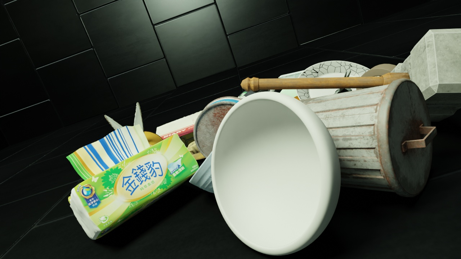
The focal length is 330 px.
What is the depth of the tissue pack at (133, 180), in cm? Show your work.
Edge pixels: (76, 219), (185, 146)
Physical size ~ 22.1 cm
Size in pixels = sqrt((185 - 76)**2 + (219 - 146)**2) = 131 px
Depth = focal length * physical size / size in pixels = 330 * 22.1 / 131 = 55.7 cm
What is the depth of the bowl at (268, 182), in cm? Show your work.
Edge pixels: (276, 92), (276, 255)
Physical size ~ 18.8 cm
Size in pixels = 255 - 92 = 163 px
Depth = focal length * physical size / size in pixels = 330 * 18.8 / 163 = 38.1 cm
